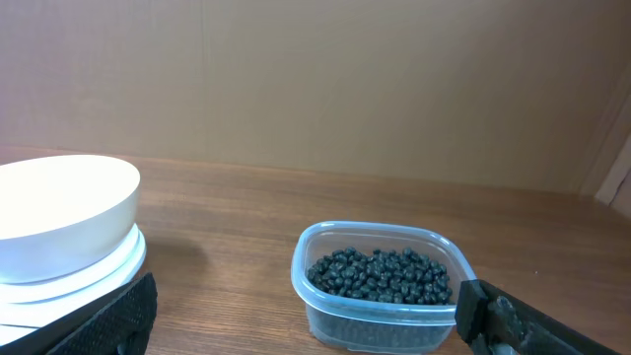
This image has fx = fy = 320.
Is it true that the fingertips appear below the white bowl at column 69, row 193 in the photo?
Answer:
Yes.
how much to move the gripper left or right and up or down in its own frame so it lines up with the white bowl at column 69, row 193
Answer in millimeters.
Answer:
Left: 290 millimeters, down: 103 millimeters.
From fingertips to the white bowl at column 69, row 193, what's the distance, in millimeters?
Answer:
Roughly 403 millimeters.
